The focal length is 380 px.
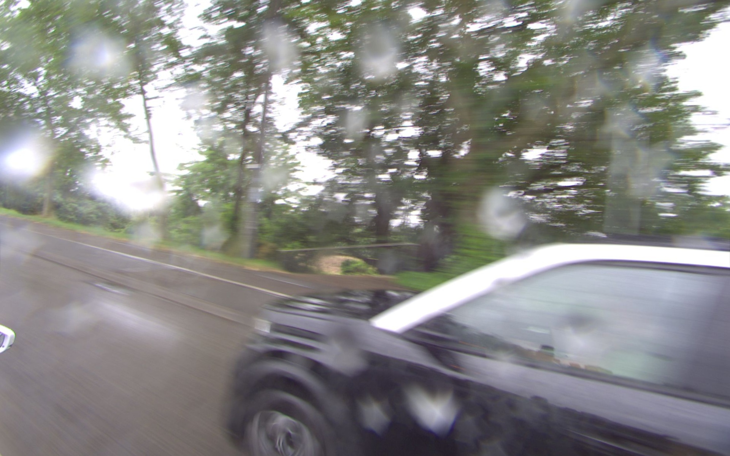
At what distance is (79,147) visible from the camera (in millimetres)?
18038

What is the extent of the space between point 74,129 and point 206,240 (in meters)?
8.41

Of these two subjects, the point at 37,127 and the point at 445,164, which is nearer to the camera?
the point at 445,164

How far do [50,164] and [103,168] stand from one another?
4.11 meters

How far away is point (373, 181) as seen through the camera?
12.8 meters

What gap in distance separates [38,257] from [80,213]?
3318cm

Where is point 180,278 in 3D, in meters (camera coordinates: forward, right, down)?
(8.44, -4.18, 0.88)

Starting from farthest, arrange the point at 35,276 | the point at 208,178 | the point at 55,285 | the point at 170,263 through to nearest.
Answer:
the point at 208,178, the point at 170,263, the point at 35,276, the point at 55,285

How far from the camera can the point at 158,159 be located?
14.3m

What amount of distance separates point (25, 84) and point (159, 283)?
61.8 feet

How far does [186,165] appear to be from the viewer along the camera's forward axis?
36487mm

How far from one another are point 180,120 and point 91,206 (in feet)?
101

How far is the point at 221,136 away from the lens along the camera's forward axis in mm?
22066

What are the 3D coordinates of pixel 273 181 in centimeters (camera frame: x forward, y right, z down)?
(3640, -905, -525)

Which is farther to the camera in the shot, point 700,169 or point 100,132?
point 100,132

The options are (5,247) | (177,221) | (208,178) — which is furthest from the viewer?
(208,178)

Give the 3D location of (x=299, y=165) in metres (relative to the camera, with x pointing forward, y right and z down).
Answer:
(35.65, -6.34, -6.70)

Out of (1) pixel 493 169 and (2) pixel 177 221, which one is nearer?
(1) pixel 493 169

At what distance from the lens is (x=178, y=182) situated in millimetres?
38439

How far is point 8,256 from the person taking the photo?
966 cm

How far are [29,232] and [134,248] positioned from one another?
18.1 ft

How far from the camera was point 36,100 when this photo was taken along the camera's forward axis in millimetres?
18008

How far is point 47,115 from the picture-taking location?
18719mm
